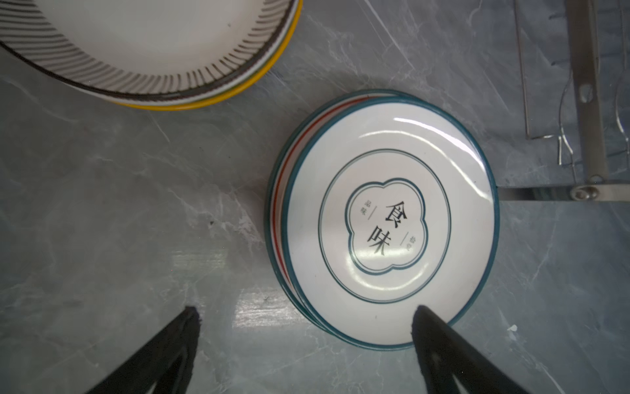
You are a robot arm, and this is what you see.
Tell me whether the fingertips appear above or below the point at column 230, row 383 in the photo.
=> In the photo, the fingertips are above the point at column 230, row 383.
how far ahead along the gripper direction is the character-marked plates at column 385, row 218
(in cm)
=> Close to 9.4 centimetres.
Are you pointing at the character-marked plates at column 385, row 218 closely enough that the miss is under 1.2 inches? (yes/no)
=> No
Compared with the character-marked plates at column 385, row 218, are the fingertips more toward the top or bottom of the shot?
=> The fingertips are closer to the bottom edge than the character-marked plates at column 385, row 218.
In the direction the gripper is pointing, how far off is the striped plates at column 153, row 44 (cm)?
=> I'd say 12.3 centimetres.
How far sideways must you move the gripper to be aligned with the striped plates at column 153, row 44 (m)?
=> Roughly 0.110 metres to the left.
